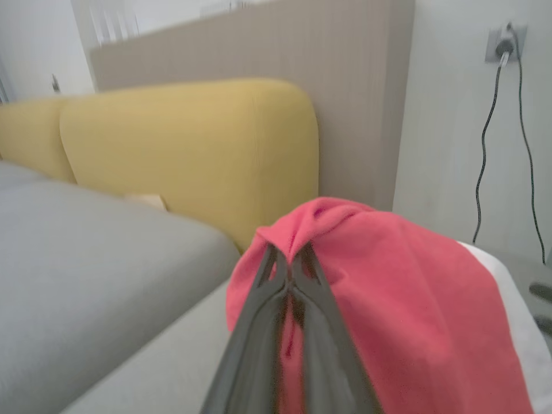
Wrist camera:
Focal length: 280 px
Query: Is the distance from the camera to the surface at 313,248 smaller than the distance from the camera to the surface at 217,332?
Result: yes
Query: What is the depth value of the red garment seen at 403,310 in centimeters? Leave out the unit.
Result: 9
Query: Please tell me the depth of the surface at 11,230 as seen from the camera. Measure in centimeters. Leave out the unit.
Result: 72
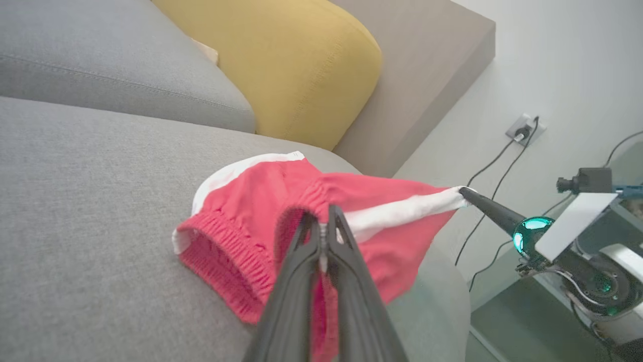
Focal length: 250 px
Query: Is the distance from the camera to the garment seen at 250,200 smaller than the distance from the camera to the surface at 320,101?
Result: yes
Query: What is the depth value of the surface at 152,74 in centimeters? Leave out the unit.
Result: 45
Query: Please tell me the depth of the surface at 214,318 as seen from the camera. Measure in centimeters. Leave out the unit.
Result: 15
